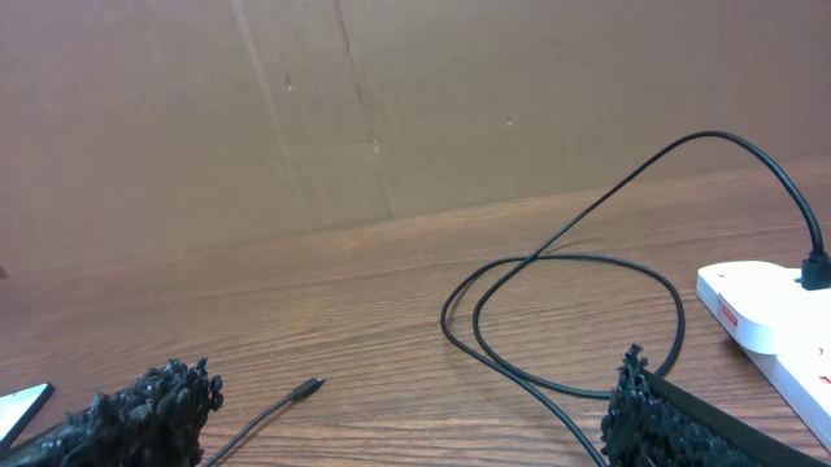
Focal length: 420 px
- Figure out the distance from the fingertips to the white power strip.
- 0.274m
